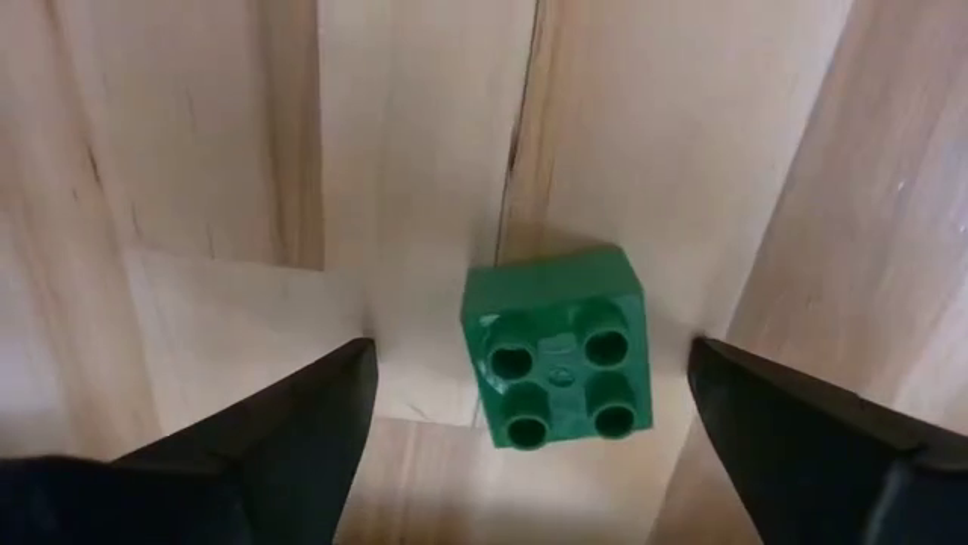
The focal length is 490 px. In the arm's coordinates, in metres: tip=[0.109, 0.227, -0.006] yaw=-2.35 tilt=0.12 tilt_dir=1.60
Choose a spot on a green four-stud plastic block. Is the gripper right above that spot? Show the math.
Green four-stud plastic block: at (560, 347)
Spot straight below the gripper: (540, 356)
Gap right in the image ≈ 0.002 m
Gap up in the image ≈ 0.015 m
Image right, in the arm's axes = (cos(yaw), sin(yaw)) = (cos(-2.35), sin(-2.35)) = (-0.703, -0.711)
Image up, in the arm's axes = (-sin(yaw), cos(yaw)) = (0.711, -0.703)
Move = gap right × image right + gap up × image up = 0.002 × (-0.703, -0.711) + 0.015 × (0.711, -0.703) = (0.009, -0.012) m
Goal = tip + move = (0.109, 0.227) + (0.009, -0.012) = (0.118, 0.215) m
Distance to move = √(0.009² + (-0.012)²) = 0.015 m
Lined up (within 0.02 m)? 0.015 < 0.02, so yes
